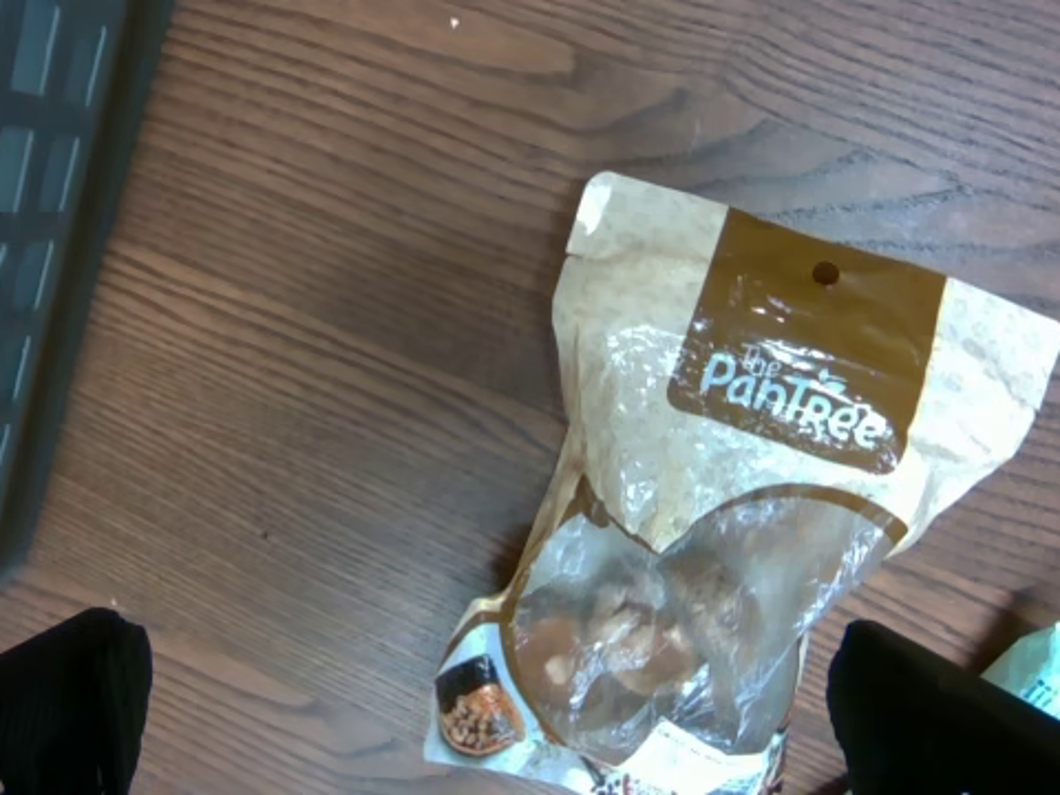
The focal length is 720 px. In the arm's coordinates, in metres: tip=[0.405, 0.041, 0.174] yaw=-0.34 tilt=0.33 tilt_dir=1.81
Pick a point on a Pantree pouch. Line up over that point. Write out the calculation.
Pantree pouch: pixel (804, 383)
Spot straight below the gripper: (565, 418)
Error right in the image ≈ 0.072 m
Error up in the image ≈ 0.018 m
Image right, in the arm's axes = (cos(yaw), sin(yaw)) = (cos(-0.34), sin(-0.34)) = (0.943, -0.333)
Image up, in the arm's axes = (-sin(yaw), cos(yaw)) = (0.333, 0.943)
Move = error right × image right + error up × image up = 0.072 × (0.943, -0.333) + 0.018 × (0.333, 0.943) = (0.074, -0.007) m
Goal = tip + move = (0.405, 0.041) + (0.074, -0.007) = (0.479, 0.034) m
Length of the move = √(0.074² + (-0.007)²) = 0.074 m
Lined up already (within 0.02 m)? 0.074 ≥ 0.02, so no
